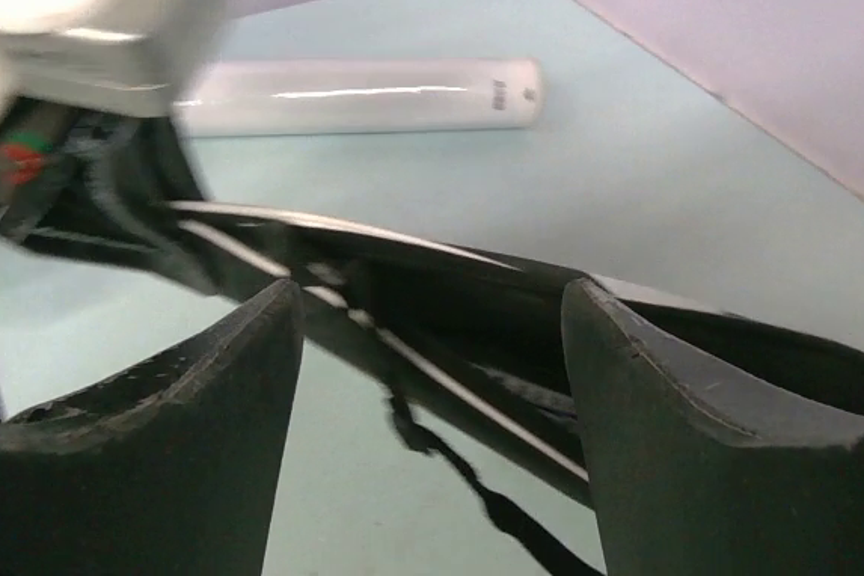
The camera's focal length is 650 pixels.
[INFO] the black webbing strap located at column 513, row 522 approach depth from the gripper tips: 2.0 centimetres
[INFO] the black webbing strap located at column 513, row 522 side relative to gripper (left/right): right
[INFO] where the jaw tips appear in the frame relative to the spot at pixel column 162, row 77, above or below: below
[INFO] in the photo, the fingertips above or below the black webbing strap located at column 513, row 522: above
